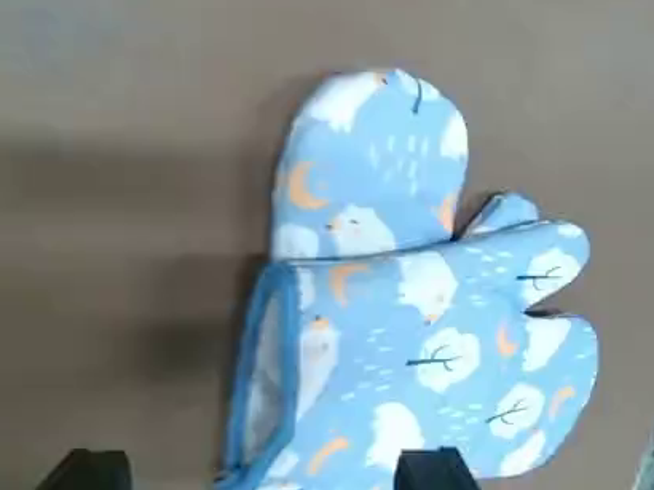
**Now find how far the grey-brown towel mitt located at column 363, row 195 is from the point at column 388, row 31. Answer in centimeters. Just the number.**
Not found

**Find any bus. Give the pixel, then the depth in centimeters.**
Can't see any bus

**From the camera's viewpoint, is the point at column 468, row 257 closer in than the point at column 643, row 430? (Y/N)**
Y

**Point to an oven mitt, then give the depth in centimeters.**
column 415, row 359, 32.5 centimeters

